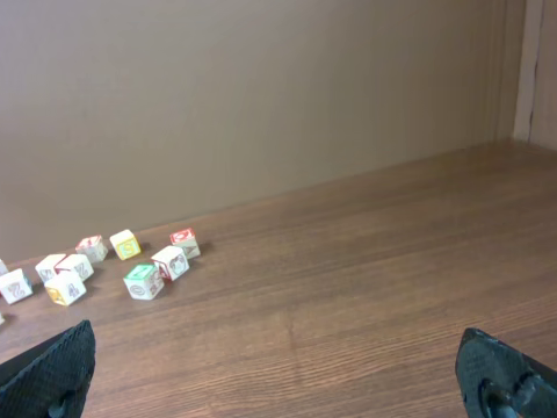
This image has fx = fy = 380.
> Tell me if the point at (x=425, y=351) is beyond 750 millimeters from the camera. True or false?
False
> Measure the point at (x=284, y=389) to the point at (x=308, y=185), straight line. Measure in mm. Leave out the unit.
391
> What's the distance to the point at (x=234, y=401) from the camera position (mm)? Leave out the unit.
295
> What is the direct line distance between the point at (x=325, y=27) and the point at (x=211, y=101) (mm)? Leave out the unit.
196
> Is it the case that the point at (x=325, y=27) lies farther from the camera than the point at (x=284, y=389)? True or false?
True
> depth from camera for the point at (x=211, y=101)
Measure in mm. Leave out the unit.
557
